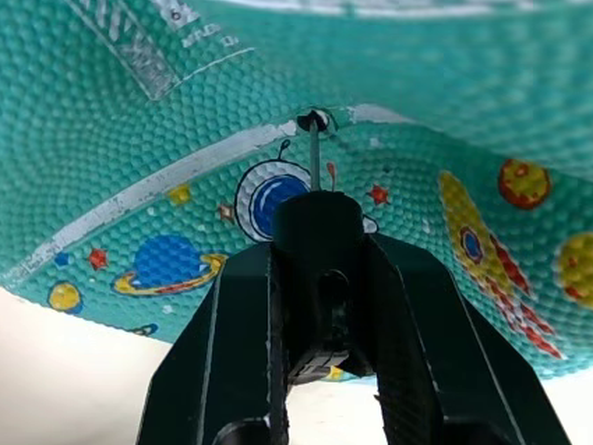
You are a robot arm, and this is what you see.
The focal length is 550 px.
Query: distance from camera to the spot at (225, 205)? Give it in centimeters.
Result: 12.4 cm
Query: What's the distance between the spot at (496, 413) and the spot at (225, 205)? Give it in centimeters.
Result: 7.7 cm
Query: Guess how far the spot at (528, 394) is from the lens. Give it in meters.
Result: 0.065 m
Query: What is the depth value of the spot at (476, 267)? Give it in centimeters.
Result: 10.0 cm
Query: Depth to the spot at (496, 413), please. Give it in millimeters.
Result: 62 mm
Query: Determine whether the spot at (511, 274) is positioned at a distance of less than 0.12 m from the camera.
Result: yes
